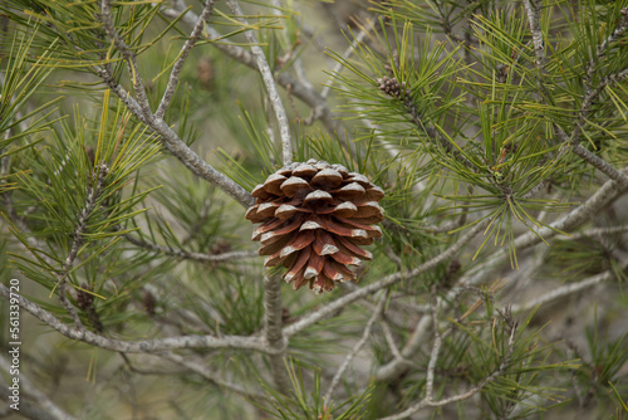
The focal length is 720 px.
Tell me the distance from the viewpoint to the pine tree branch at (384, 282). (in m)
=> about 0.494 meters
Say whether the pine cone at (315, 221) is located less than 0.72 meters from the camera that shot this.
=> yes
How far is the spot at pixel (524, 345) from me, looking through this camera (m)?
=> about 0.447 meters
how much deeper in the frame is the spot at pixel (82, 303) than the spot at pixel (599, 35)
(in m)
=> about 0.112 meters
